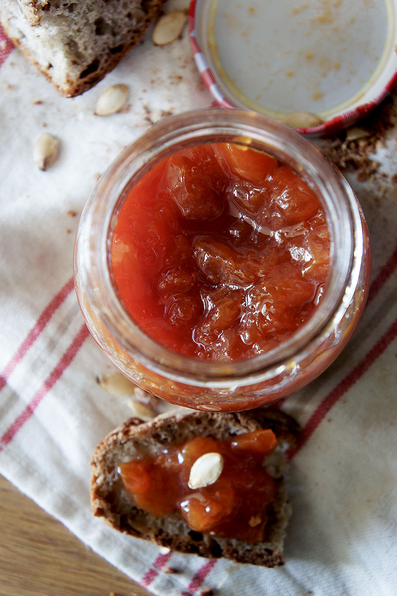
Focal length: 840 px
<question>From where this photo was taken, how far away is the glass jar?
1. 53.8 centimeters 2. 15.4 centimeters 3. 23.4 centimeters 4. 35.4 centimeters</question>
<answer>3.</answer>
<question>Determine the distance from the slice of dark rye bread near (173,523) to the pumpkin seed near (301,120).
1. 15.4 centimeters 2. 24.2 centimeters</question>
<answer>1.</answer>
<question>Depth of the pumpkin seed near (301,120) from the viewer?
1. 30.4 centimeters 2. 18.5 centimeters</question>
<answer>1.</answer>
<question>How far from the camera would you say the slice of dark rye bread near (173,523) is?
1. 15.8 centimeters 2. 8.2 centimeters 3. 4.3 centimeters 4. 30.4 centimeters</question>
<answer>4.</answer>
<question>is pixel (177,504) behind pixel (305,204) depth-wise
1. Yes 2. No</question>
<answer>1.</answer>
